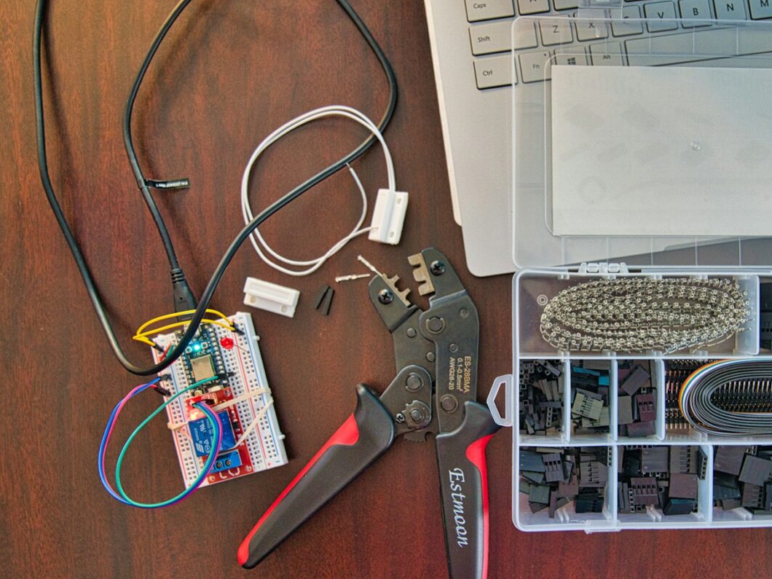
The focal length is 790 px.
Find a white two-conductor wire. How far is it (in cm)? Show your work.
Location: (355, 232)
Endpoints: (272, 266), (353, 108)
Apparent size = √((353 − 272)² + (266 − 108)²) = 178 px
Real size ≈ 9.6 cm
Depth = focal length × real size ÷ apparent size = 790 × 9.6 ÷ 178 = 42.6 cm
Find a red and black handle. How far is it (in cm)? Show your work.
Location: (323, 477)
Endpoints: (241, 565), (385, 410)
Apparent size = √((385 − 241)² + (565 − 410)²) = 212 px
Real size ≈ 11.2 cm
Depth = focal length × real size ÷ apparent size = 790 × 11.2 ÷ 212 = 41.7 cm
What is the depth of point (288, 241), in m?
0.426
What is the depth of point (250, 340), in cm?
41.8
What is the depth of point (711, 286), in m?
0.403
